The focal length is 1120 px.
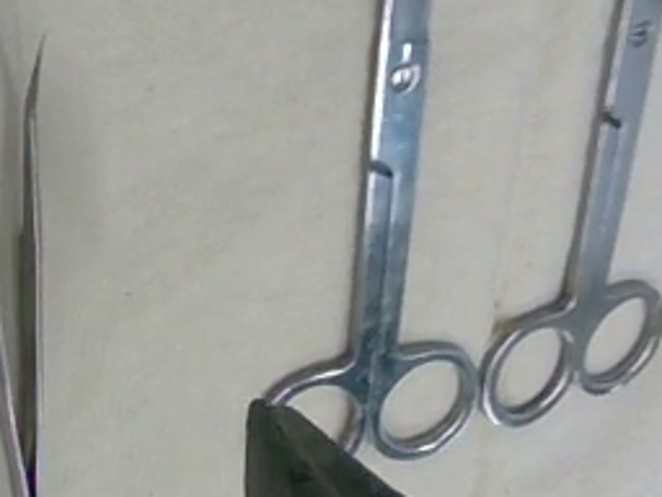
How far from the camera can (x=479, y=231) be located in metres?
0.238

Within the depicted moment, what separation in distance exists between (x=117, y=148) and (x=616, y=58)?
0.347 feet

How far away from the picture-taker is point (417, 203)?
8.86 inches

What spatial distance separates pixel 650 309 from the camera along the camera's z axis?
278 mm

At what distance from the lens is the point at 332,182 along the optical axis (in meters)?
0.212

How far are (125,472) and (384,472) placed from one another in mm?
65

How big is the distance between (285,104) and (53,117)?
0.043 metres

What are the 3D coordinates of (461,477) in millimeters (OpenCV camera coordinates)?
(29, 54, 271)

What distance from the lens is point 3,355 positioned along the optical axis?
0.189 m

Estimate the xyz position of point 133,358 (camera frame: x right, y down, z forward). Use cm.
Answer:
(-3.7, 2.0, 20.5)

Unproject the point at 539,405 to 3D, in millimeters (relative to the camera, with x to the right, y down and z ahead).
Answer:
(46, 36, 271)

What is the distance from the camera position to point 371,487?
11.2 cm

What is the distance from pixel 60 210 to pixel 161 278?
0.083 ft

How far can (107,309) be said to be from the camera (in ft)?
0.646

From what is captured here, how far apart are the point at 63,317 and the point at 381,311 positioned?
6.9 centimetres

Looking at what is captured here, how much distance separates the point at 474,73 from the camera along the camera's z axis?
8.60 inches

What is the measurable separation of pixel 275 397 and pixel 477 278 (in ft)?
0.163

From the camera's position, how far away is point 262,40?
191 millimetres
